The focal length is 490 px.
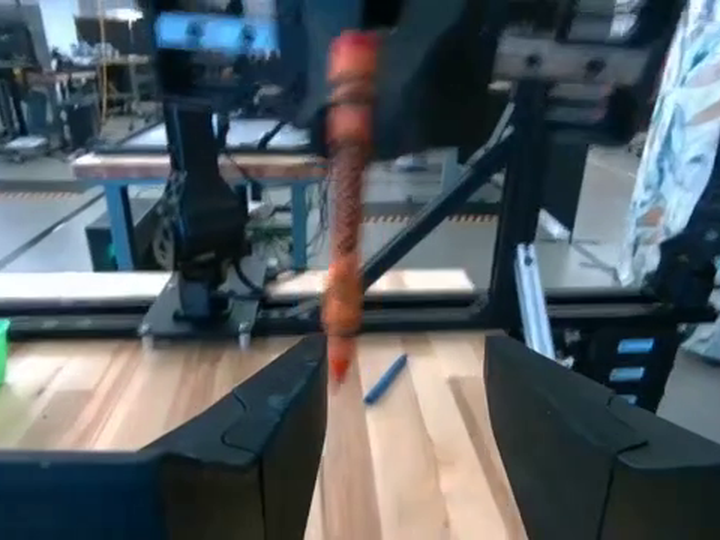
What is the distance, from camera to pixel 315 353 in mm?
92

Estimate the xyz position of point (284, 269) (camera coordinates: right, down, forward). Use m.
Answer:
(-0.113, -0.001, 0.732)

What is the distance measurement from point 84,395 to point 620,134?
49.4 centimetres

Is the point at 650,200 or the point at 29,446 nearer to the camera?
the point at 29,446

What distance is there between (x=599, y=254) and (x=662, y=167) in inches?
34.96

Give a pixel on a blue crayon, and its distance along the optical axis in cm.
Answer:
[387, 375], 50.3 cm

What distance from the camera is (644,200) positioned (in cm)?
243.0

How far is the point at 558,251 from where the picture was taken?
3.092 m

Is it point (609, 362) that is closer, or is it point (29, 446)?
point (29, 446)

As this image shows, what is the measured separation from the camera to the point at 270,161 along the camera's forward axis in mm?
1537

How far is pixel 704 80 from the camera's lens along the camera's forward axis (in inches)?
77.14

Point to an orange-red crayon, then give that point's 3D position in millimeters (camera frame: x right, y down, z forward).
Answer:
[341, 210], at (-5, -15, 121)

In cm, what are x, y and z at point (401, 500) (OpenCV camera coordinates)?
(3.1, 17.4, 36.3)

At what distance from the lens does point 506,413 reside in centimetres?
9.0

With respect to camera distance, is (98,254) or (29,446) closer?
(29,446)

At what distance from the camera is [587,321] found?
23.56 inches

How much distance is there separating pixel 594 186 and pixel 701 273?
13.208 feet

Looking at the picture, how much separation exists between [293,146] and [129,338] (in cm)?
121.2

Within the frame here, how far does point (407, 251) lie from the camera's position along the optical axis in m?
0.541
